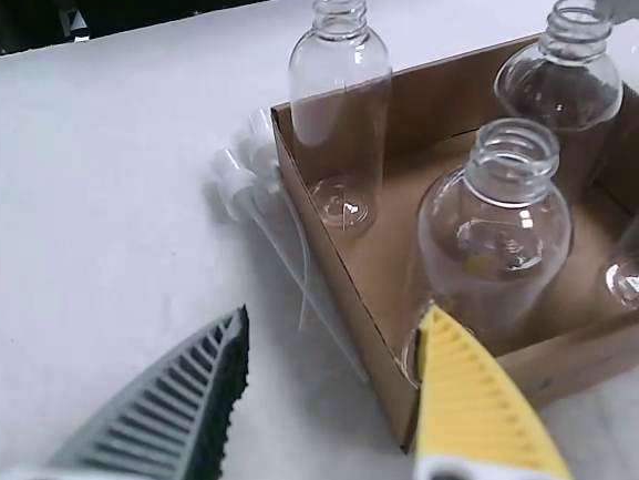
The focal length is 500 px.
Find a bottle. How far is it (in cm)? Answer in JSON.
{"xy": [340, 67], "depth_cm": 17.9}
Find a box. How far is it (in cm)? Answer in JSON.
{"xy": [580, 343], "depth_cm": 14.2}
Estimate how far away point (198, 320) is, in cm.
20.7
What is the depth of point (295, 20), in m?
0.33
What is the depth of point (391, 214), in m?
0.23
